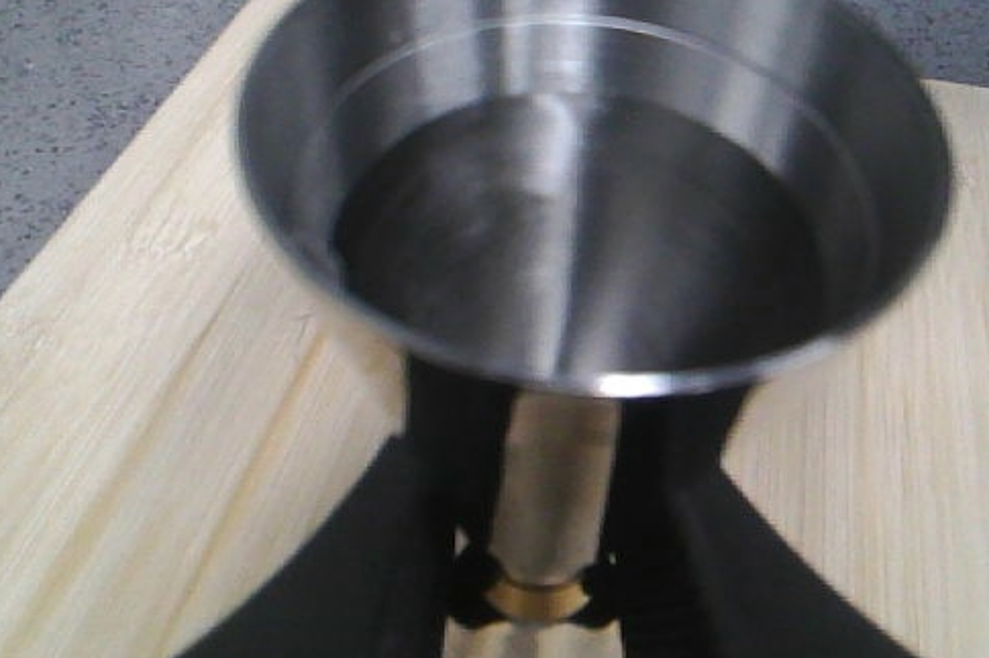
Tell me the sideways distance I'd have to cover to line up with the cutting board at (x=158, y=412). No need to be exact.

For the cutting board: 8 centimetres to the left.

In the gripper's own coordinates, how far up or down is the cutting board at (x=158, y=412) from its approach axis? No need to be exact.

Shift 4 centimetres down.

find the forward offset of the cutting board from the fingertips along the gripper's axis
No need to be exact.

Something like 8 centimetres.

